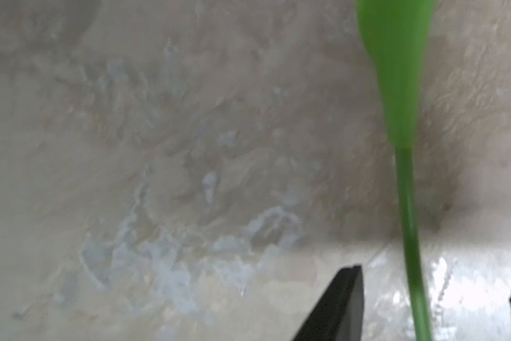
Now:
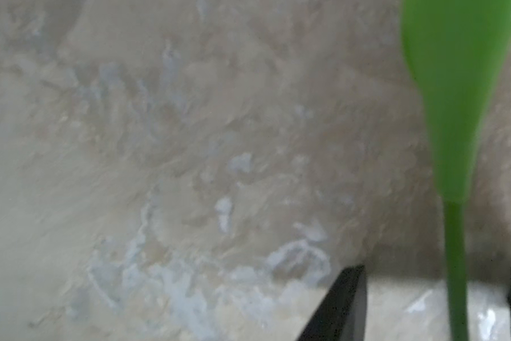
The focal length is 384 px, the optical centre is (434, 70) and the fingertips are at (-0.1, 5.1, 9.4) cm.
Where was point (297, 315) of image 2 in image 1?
[274, 279]
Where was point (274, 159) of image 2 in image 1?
[255, 134]
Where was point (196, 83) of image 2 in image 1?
[191, 73]
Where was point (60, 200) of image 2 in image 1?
[60, 186]
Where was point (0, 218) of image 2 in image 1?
out of view
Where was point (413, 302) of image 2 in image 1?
[376, 256]
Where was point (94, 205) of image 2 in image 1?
[91, 188]
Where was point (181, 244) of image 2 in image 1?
[170, 219]
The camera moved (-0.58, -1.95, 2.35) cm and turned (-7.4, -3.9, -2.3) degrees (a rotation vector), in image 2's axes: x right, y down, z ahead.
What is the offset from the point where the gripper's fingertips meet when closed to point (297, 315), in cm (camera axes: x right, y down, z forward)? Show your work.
Same point in image 1: (274, 279)
Lens distortion: small
With the camera's turn undone = (274, 279) rotated by (7.4, 3.9, 2.3) degrees = (305, 209)
Parallax in y = 209 − 315 = -106 px
Pixels from centre = 209 − 70 = 139 px
Depth = (focal length × move down − pixels from centre × move ahead) / parallax = (384 × (-1.95) − 139 × 2.35) / (-106) = (-748.8 − 326.65) / (-106) = -1075.45 / (-106) = 10.1 cm
Right of the camera ≈ -3.6 cm
Down from the camera ≈ 6.0 cm
From the fingertips = (right, down, depth) − fingertips = (-3.6, 6.0, 10.1) − (-0.1, 5.1, 9.4) = (-3.5, 0.9, 0.7) cm
Would the fingertips close on that exact spot? maybe
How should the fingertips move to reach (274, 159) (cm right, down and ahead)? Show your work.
Same point in image 1: (255, 134)
Lens distortion: small
With the camera's turn undone = (255, 134) rotated by (7.4, 3.9, 2.3) degrees = (286, 76)
Parallax in y = 76 − 159 = -83 px
Pixels from centre = 76 − 70 = 6 px
Depth = (focal length × move down − pixels from centre × move ahead) / parallax = (384 × (-1.95) − 6 × 2.35) / (-83) = (-748.8 − 14.1) / (-83) = -762.9 / (-83) = 9.2 cm
Right of the camera = (x − centre x) × depth / focal length = (274 − 434) × 9.2 / 384 = -3.8 cm
Down from the camera = (y − centre y) × depth / focal length = (159 − 70) × 9.2 / 384 = 2.1 cm
From the fingertips = (right, down, depth) − fingertips = (-3.8, 2.1, 9.2) − (-0.1, 5.1, 9.4) = (-3.7, -3.0, -0.2) cm
Would the fingertips close on that exact spot? no
